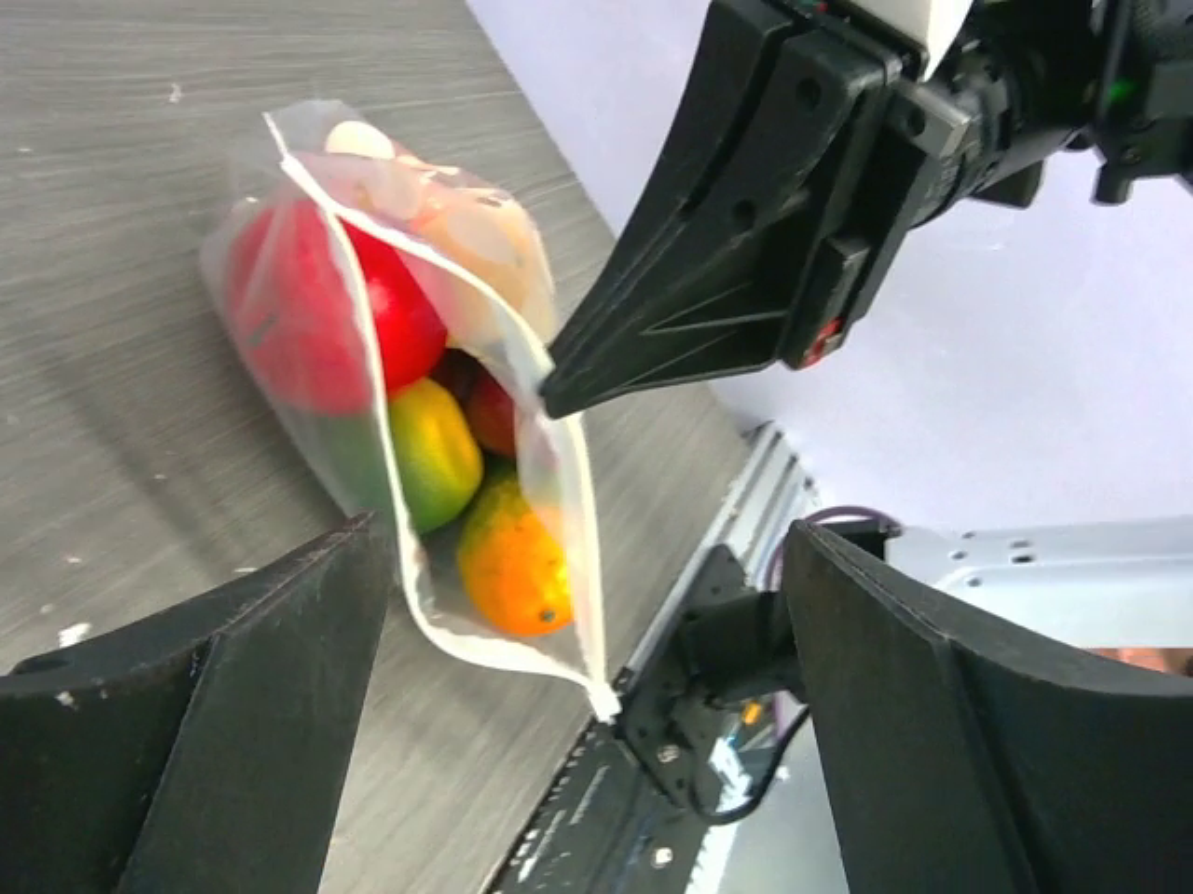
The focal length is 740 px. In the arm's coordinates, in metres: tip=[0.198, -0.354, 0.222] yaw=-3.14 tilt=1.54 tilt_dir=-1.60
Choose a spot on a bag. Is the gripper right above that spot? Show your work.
Bag: pixel (379, 280)
Spot straight below the gripper: (192, 731)
Offset right in the image ≈ -0.024 m, after correcting for the viewing angle (in raw pixels, the point is right of the landing spot)
Offset up in the image ≈ 0.128 m
Image right, in the arm's axes = (cos(yaw), sin(yaw)) = (cos(-3.14), sin(-3.14)) = (-1.000, -0.002)
Image up, in the arm's axes = (-sin(yaw), cos(yaw)) = (0.002, -1.000)
Move = offset right × image right + offset up × image up = -0.024 × (-1.000, -0.002) + 0.128 × (0.002, -1.000) = (0.024, -0.128) m
New position = tip + move = (0.198, -0.354) + (0.024, -0.128) = (0.222, -0.482) m
Distance to move = √(0.024² + (-0.128)²) = 0.130 m
Lined up (within 0.02 m)? 0.130 ≥ 0.02, so no
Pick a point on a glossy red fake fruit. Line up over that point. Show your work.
Glossy red fake fruit: pixel (287, 308)
Spot straight below the gripper: (192, 731)
Offset right in the image ≈ -0.045 m, after correcting for the viewing angle (in raw pixels, the point is right of the landing spot)
Offset up in the image ≈ 0.111 m
Image right, in the arm's axes = (cos(yaw), sin(yaw)) = (cos(-3.14), sin(-3.14)) = (-1.000, -0.002)
Image up, in the arm's axes = (-sin(yaw), cos(yaw)) = (0.002, -1.000)
Move = offset right × image right + offset up × image up = -0.045 × (-1.000, -0.002) + 0.111 × (0.002, -1.000) = (0.045, -0.111) m
New position = tip + move = (0.198, -0.354) + (0.045, -0.111) = (0.243, -0.465) m
Distance to move = √(0.045² + (-0.111)²) = 0.120 m
Lined up before moving (within 0.02 m)? 0.120 ≥ 0.02, so no
